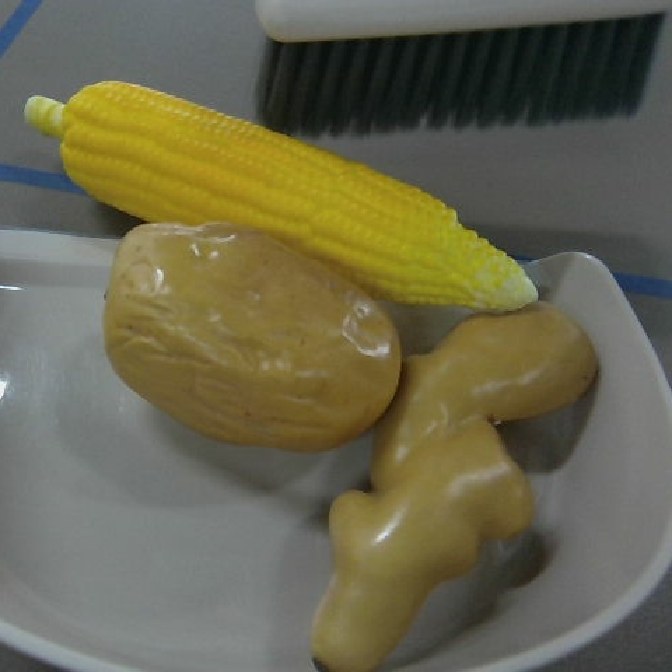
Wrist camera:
Question: Which sideways nudge to the brown potato is the risky one with the knobbly ginger root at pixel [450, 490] nearby, right or left from the camera's view?
Answer: right

Question: If I'm facing the camera, should I look to my left or right of the knobbly ginger root to find the brown potato?
Answer: right

Question: If each object's y is its pixel distance from the top edge of the image, which is farther from zero, the yellow corn cob or the knobbly ginger root?
Answer: the knobbly ginger root

Question: To shove the yellow corn cob toward the middle of the image, which side of it do you press on, right or left?
Answer: left

Question: If the yellow corn cob were pushed directly away from the centre of the photo, which way would it move in the image, left or right?
Answer: left

